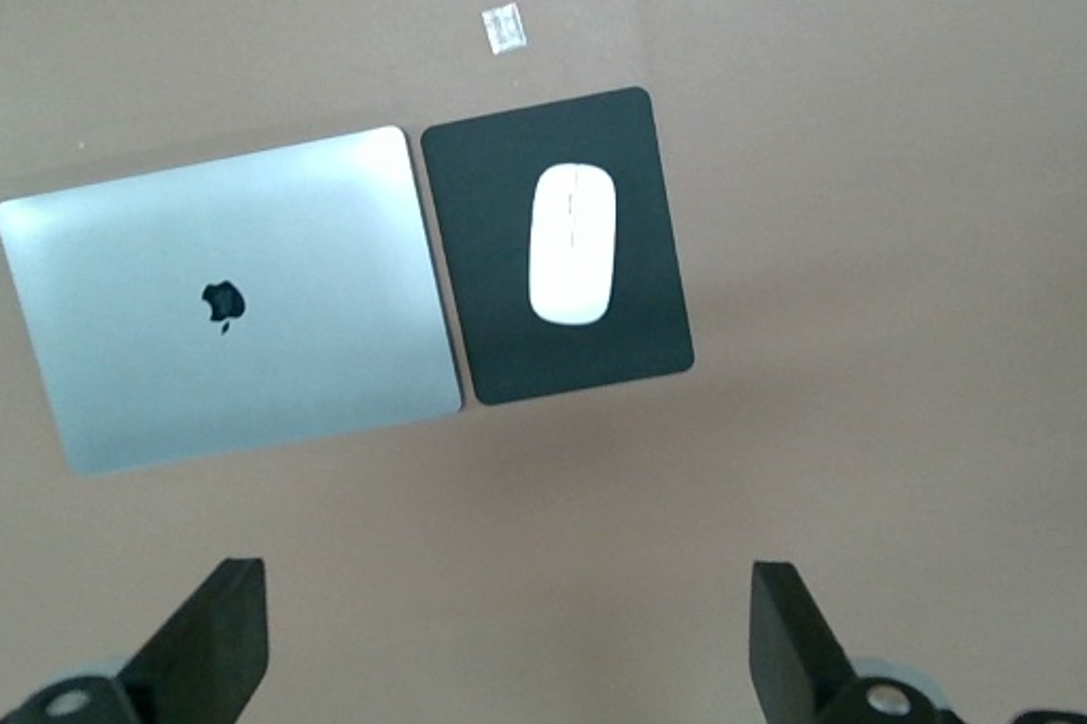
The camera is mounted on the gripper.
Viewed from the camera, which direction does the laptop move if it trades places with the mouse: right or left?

right

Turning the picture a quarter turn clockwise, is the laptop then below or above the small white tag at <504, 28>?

above

